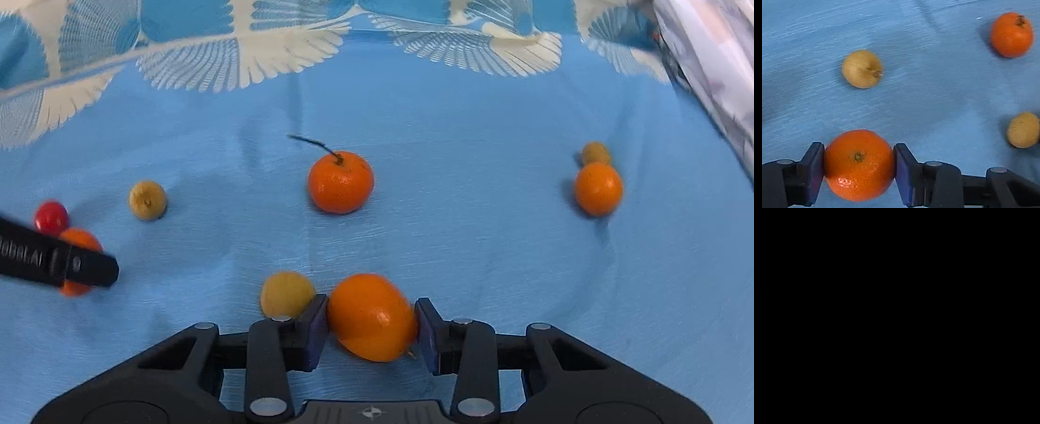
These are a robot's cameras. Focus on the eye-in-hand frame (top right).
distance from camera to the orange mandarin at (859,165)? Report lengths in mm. About 127 mm from the camera.
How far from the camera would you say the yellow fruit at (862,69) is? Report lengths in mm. Somewhere near 192 mm.
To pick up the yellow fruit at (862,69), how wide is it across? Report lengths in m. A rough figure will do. Probably around 0.03 m.
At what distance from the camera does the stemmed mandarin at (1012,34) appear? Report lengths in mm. Depth: 210 mm.
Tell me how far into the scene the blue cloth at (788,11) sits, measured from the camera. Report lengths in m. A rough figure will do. 0.23 m, roughly.
